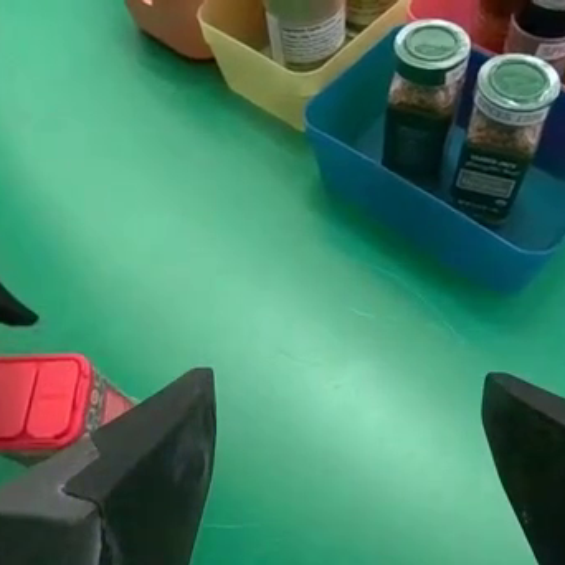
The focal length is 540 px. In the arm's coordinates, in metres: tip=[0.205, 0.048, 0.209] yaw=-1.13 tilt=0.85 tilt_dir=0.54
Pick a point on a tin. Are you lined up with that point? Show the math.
Tin: at (23, 402)
Spot straight below the gripper: (367, 514)
Offset right in the picture ≈ -0.166 m
Offset up in the picture ≈ 0.043 m
Picture right, in the arm's axes = (cos(yaw), sin(yaw)) = (cos(-1.13), sin(-1.13)) = (0.427, -0.904)
Picture up, in the arm's axes = (-sin(yaw), cos(yaw)) = (0.904, 0.427)
Move = offset right × picture right + offset up × picture up = -0.166 × (0.427, -0.904) + 0.043 × (0.904, 0.427) = (-0.032, 0.168) m
Goal = tip + move = (0.205, 0.048) + (-0.032, 0.168) = (0.173, 0.216) m
Length of the move = √((-0.032)² + 0.168²) = 0.171 m
Lined up (within 0.02 m)? 0.171 ≥ 0.02, so no
